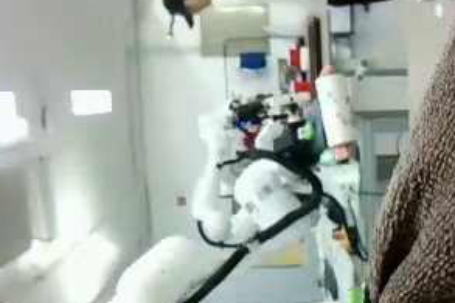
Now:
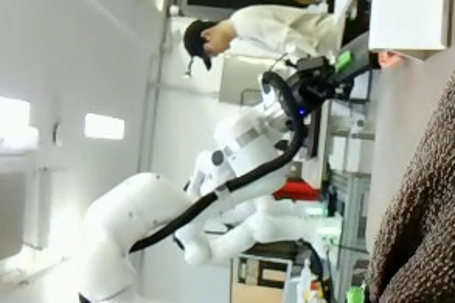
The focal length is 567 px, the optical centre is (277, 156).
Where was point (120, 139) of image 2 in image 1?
[108, 111]
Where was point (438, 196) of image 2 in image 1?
on the gripper
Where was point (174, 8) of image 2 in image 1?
out of view
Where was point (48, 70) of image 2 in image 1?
[27, 57]
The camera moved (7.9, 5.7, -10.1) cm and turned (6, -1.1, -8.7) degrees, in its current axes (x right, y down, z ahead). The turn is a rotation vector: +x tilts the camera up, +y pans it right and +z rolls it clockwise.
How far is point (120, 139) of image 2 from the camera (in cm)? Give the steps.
In image 1: (108, 111)
Lens distortion: small
Without the rotation = (108, 111) rotated by (-6, 1.1, 8.7) degrees = (125, 146)
Disparity in y = 146 - 139 = 7 px, too small to triangulate
Depth ≈ 504.4 cm
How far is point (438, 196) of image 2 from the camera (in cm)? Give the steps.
In image 1: it moves with the camera, so can't triangulate
Depth ≈ 10.9 cm
